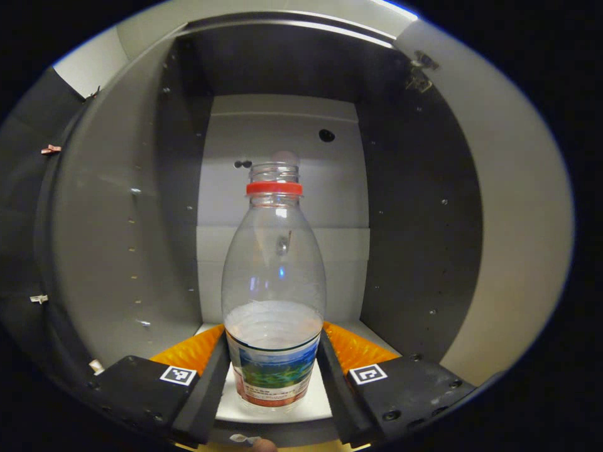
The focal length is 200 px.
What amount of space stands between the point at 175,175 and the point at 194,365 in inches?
10.43

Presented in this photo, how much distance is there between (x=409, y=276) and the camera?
10.55 inches

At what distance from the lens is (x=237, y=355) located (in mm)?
91

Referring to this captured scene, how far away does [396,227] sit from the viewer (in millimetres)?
317

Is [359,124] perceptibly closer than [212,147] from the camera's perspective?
No

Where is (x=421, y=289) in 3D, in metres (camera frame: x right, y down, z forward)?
(0.175, 0.099, 0.236)

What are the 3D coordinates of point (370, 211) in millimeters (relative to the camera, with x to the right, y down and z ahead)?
(146, -35, 401)

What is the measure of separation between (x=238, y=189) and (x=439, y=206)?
33.4 cm

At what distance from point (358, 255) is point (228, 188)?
0.30 m

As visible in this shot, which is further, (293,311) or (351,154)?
(351,154)

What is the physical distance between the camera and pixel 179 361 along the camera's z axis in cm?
6.7

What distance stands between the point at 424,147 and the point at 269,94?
38.1 cm

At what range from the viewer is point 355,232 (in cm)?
39.4

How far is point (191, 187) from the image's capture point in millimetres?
301

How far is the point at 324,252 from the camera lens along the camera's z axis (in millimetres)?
378

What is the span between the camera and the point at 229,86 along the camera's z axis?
0.33 meters

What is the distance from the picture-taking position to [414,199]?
0.883 feet

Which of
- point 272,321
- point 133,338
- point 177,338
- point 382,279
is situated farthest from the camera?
point 382,279

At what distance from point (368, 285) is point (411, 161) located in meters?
0.28

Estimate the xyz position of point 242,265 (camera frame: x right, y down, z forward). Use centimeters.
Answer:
(-2.9, 2.2, 9.4)

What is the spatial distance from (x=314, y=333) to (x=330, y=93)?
0.52 meters

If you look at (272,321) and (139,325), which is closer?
(272,321)

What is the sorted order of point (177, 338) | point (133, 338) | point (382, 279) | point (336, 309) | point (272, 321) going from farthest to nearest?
point (336, 309) > point (382, 279) > point (177, 338) > point (133, 338) > point (272, 321)
